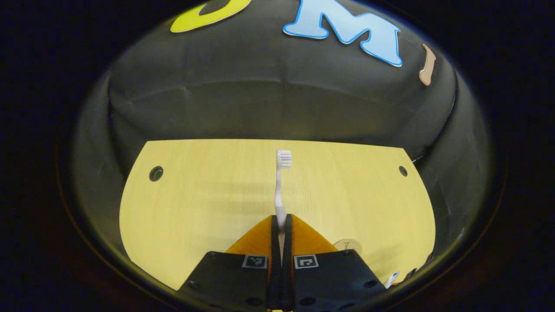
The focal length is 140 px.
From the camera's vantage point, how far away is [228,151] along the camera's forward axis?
373 mm

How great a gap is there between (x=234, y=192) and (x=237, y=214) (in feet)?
0.194

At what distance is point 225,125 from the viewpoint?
420mm

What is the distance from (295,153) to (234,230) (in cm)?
28.4

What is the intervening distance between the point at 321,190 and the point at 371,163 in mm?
257

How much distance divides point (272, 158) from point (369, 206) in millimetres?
321

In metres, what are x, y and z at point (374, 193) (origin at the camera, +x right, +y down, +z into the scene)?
(0.294, 0.125, 0.329)

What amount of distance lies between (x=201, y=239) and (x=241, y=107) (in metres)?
0.408

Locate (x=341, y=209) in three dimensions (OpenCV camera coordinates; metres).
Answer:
(0.157, 0.147, 0.291)

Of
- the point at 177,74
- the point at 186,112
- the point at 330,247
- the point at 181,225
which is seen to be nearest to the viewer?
the point at 330,247

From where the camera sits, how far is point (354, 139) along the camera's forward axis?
495 millimetres

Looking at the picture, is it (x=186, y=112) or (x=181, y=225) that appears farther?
(x=186, y=112)

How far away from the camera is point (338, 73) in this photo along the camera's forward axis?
312 millimetres

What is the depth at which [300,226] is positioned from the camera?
112 mm

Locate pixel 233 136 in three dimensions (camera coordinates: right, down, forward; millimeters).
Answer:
(-151, -82, 450)

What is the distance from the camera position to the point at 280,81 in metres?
0.335

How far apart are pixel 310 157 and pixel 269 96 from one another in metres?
0.238

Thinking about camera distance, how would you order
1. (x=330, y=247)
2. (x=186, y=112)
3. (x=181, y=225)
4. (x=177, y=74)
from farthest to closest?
(x=186, y=112)
(x=177, y=74)
(x=181, y=225)
(x=330, y=247)

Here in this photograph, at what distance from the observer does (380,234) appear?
0.234m

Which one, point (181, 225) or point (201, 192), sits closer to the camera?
point (181, 225)

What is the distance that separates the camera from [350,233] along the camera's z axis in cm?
24.5

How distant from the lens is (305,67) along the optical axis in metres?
0.302
